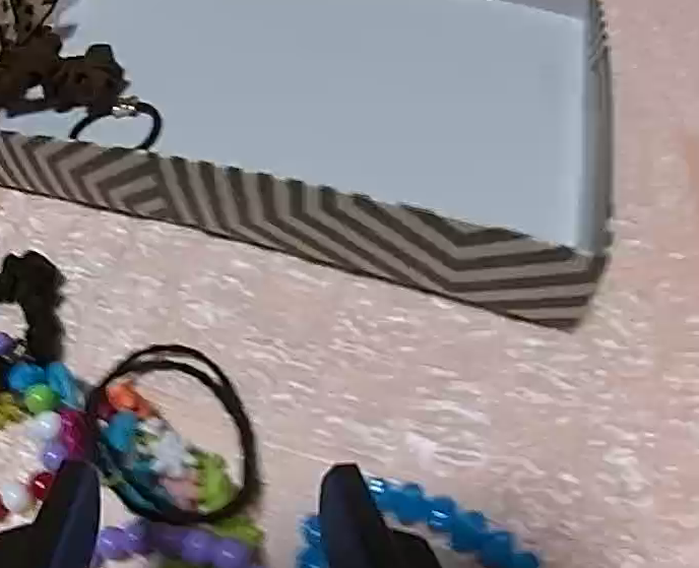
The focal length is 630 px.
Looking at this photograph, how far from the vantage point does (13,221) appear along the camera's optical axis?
0.757 ft

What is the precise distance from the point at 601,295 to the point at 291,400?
113mm

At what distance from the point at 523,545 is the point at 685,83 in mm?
264

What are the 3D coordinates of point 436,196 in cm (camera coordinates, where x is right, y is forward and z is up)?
(3.3, 23.1, 3.2)

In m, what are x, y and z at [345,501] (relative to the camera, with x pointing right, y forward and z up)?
(0.000, 0.105, -0.038)

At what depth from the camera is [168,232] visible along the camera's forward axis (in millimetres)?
224

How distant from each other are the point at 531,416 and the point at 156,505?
0.361 ft

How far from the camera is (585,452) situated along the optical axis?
0.560 feet

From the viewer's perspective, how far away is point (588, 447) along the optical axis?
0.17 meters

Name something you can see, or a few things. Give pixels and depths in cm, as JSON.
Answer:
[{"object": "striped box", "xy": [233, 208], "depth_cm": 20.3}]

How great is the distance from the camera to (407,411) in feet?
0.59

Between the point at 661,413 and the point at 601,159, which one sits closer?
the point at 661,413

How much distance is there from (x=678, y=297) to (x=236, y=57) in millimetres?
229

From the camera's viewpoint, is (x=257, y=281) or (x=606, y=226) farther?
(x=257, y=281)

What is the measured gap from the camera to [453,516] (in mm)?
155

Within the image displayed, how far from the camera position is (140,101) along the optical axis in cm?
27.5

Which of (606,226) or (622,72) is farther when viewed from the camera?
(622,72)

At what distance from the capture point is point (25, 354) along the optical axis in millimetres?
172
